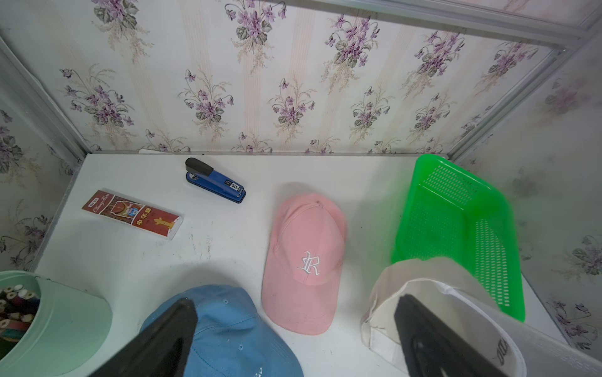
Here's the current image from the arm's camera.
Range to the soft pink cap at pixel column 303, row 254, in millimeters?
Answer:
approximately 403mm
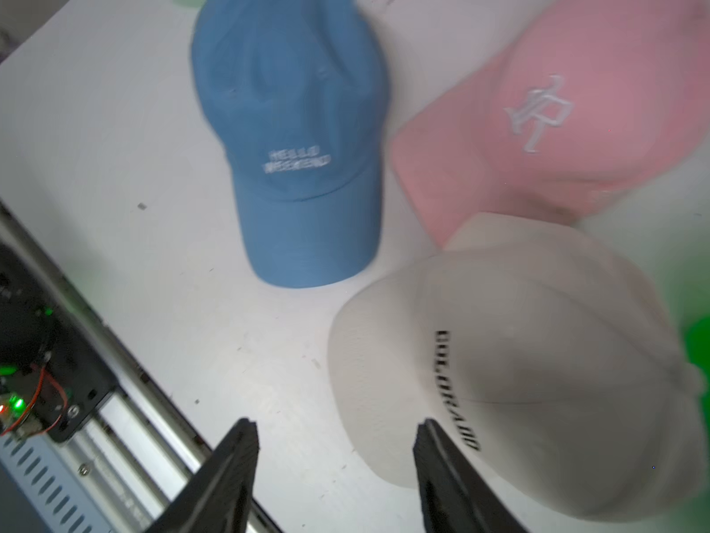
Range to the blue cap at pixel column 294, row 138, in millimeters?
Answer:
approximately 221mm
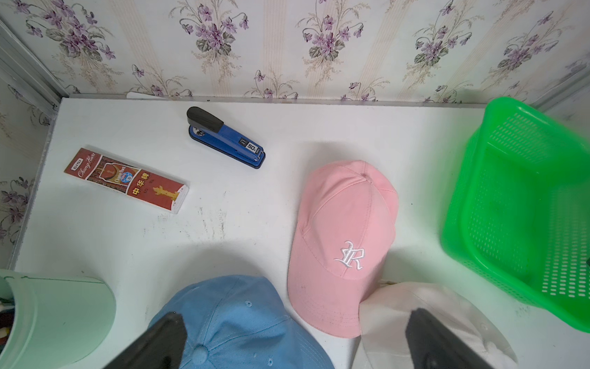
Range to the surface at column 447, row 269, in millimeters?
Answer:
approximately 441mm
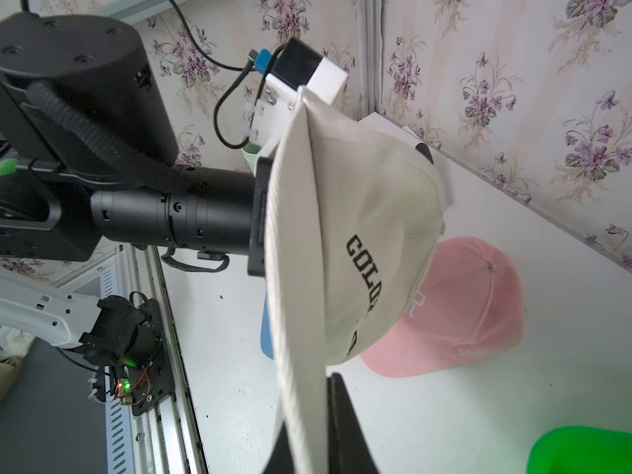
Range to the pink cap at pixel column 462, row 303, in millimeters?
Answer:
approximately 358mm
